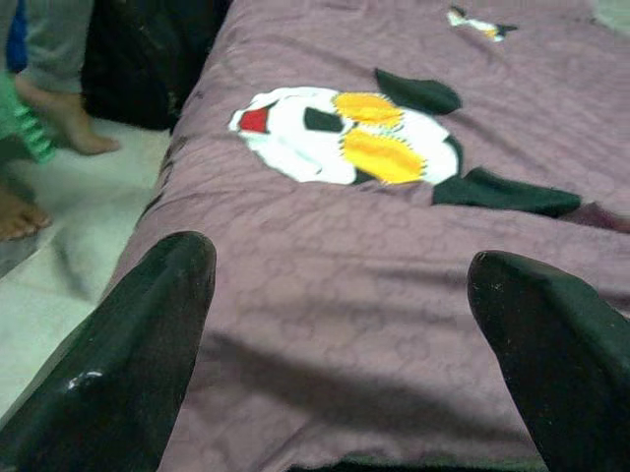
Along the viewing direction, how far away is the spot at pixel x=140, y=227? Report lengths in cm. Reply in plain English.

Looking through the camera, the spot at pixel x=140, y=227 is about 28.8 cm away.

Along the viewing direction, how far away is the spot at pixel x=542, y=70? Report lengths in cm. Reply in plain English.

Looking through the camera, the spot at pixel x=542, y=70 is about 50.6 cm away.

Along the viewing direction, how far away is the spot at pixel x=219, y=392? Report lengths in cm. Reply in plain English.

Looking through the camera, the spot at pixel x=219, y=392 is about 20.0 cm away.

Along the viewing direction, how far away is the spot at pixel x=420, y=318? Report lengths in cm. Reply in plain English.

Looking through the camera, the spot at pixel x=420, y=318 is about 19.4 cm away.

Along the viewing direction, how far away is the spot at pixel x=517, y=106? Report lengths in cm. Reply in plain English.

Looking through the camera, the spot at pixel x=517, y=106 is about 41.8 cm away.

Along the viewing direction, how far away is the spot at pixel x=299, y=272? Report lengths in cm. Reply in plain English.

Looking through the camera, the spot at pixel x=299, y=272 is about 20.3 cm away.

